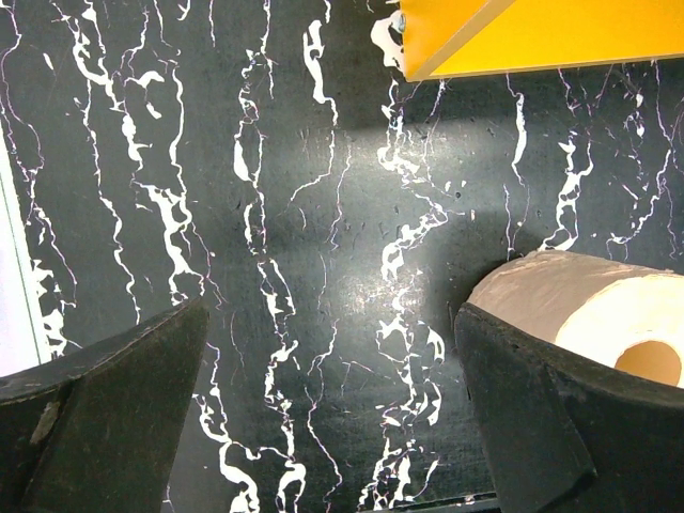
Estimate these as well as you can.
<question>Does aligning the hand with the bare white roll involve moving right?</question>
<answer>yes</answer>
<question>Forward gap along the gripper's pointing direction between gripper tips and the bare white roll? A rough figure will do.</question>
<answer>about 3 cm</answer>
